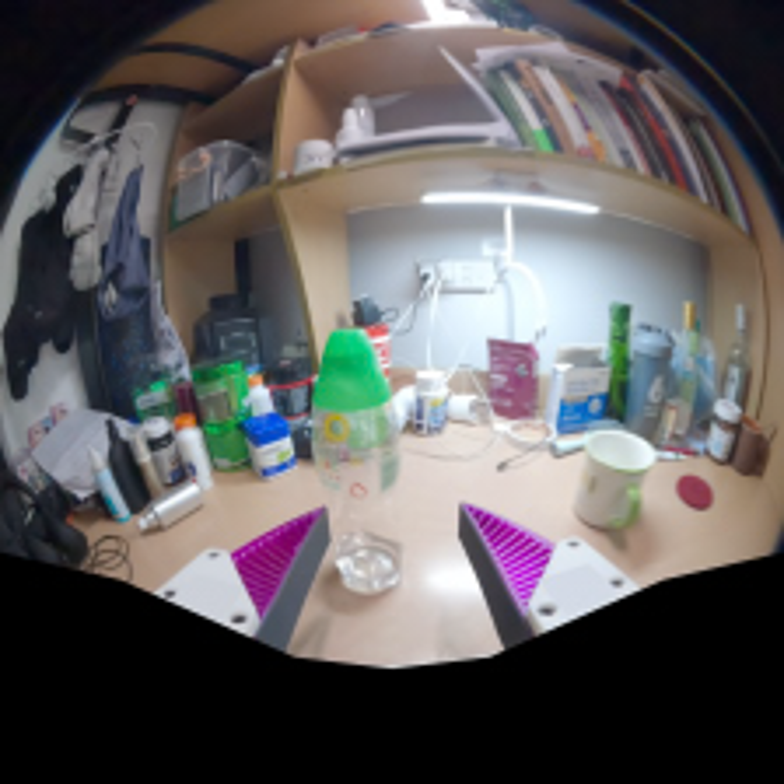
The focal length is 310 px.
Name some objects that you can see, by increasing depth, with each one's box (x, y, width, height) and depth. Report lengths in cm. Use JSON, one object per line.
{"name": "white mug", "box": [574, 430, 84, 98], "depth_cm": 24.7}
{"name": "silver cylindrical bottle", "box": [136, 480, 67, 52], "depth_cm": 30.7}
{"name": "white mug", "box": [294, 140, 42, 35], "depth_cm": 35.2}
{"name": "gray water bottle", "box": [623, 322, 49, 119], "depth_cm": 39.1}
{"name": "blue and white box", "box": [546, 364, 63, 70], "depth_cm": 48.1}

